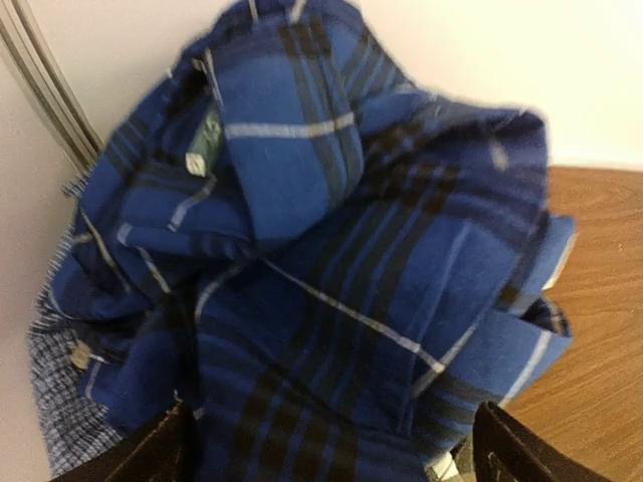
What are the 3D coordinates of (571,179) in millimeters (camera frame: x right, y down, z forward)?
(363, -109, 412)

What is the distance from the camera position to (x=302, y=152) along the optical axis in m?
0.110

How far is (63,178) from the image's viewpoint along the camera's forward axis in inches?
10.85

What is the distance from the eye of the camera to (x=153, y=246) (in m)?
0.119

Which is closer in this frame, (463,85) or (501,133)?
(501,133)

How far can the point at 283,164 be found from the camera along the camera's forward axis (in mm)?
109

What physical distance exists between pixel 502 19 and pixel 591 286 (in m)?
0.327

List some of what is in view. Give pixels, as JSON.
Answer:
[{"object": "blue plaid shirt", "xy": [332, 261]}]

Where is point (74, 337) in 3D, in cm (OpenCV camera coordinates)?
(-17.5, 5.9, 18.1)

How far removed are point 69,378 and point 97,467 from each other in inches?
7.37

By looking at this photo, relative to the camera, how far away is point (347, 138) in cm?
11.3

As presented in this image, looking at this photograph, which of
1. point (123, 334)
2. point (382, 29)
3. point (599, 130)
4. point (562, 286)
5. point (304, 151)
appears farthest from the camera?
point (599, 130)

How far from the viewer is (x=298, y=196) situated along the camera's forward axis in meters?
0.111

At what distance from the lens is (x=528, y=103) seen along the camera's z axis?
13.66 inches

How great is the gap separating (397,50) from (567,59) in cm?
21.4

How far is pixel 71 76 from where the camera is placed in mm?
230

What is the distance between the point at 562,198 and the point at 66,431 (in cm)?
58.3

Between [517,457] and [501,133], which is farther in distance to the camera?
[501,133]
